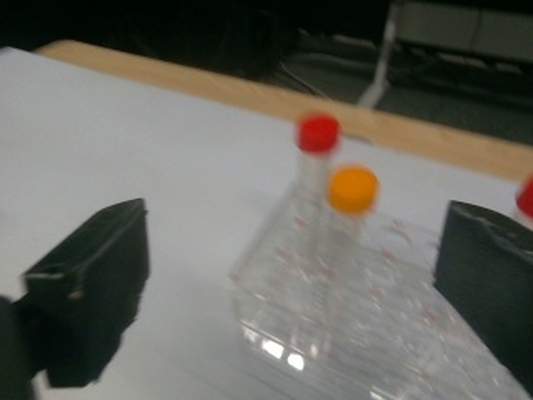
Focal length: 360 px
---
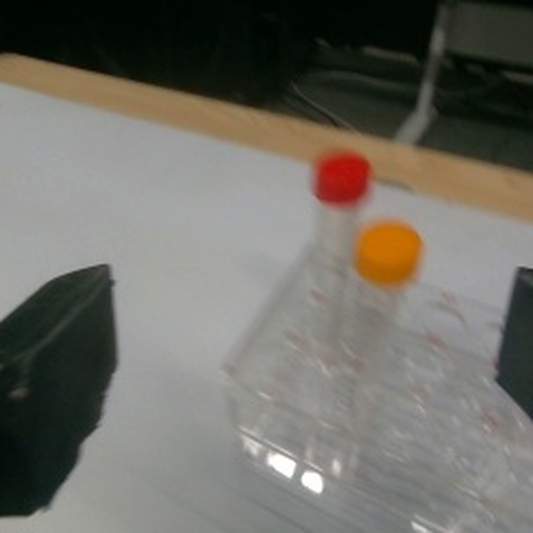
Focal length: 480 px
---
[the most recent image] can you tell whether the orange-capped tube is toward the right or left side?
Right

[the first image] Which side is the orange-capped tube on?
Right

